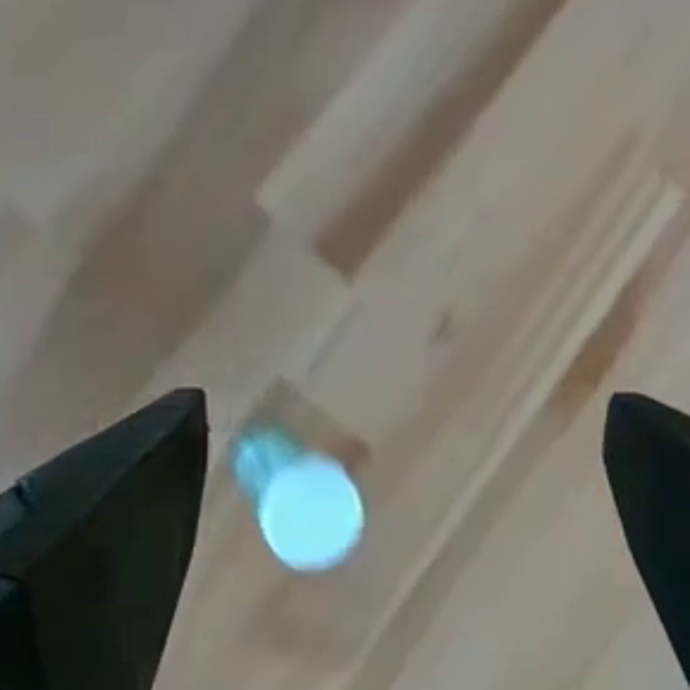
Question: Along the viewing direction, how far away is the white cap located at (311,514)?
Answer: 0.202 m

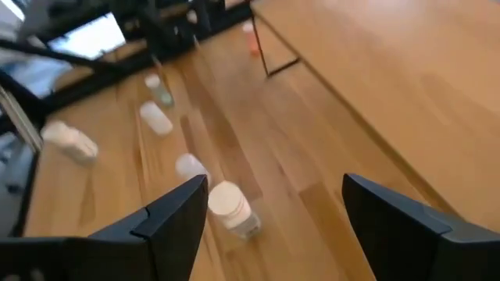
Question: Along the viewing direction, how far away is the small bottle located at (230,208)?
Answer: 0.277 m

